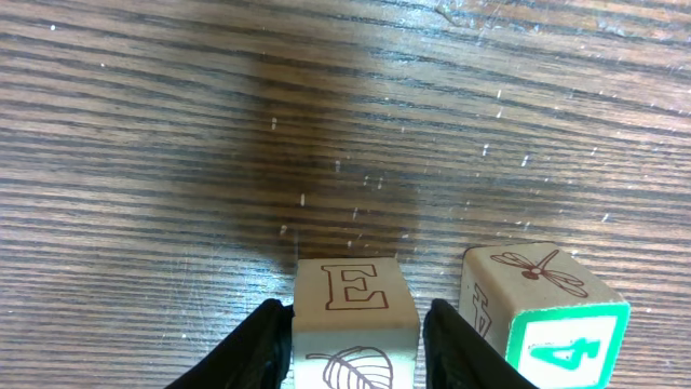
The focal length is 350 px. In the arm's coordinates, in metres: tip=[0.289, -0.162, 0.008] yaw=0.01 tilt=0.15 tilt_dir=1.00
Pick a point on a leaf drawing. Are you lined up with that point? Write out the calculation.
Leaf drawing: at (358, 369)
Spot straight below the gripper: (344, 319)
Gap right in the image: about 0.003 m
Gap up in the image: about -0.002 m
Image right, in the arm's axes = (cos(yaw), sin(yaw)) = (cos(0.01), sin(0.01)) = (1.000, 0.010)
Image up, in the arm's axes = (-sin(yaw), cos(yaw)) = (-0.010, 1.000)
Move = gap right * image right + gap up * image up = 0.003 * (1.000, 0.010) + (-0.002) * (-0.010, 1.000) = (0.003, -0.002) m
Target = tip + move = (0.289, -0.162) + (0.003, -0.002) = (0.292, -0.164) m
Distance to move = sqrt(0.003^2 + (-0.002)^2) = 0.004 m
Lined up (within 0.02 m)? 0.004 < 0.02, so yes
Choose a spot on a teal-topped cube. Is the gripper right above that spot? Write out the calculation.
Teal-topped cube: at (543, 309)
Spot straight below the gripper: (344, 319)
Gap right in the image: about 0.047 m
Gap up in the image: about 0.011 m
Image right, in the arm's axes = (cos(yaw), sin(yaw)) = (cos(0.01), sin(0.01)) = (1.000, 0.010)
Image up, in the arm's axes = (-sin(yaw), cos(yaw)) = (-0.010, 1.000)
Move = gap right * image right + gap up * image up = 0.047 * (1.000, 0.010) + 0.011 * (-0.010, 1.000) = (0.047, 0.011) m
Target = tip + move = (0.289, -0.162) + (0.047, 0.011) = (0.336, -0.151) m
Distance to move = sqrt(0.047^2 + 0.011^2) = 0.048 m
Lined up (within 0.02 m)? 0.048 >= 0.02, so no
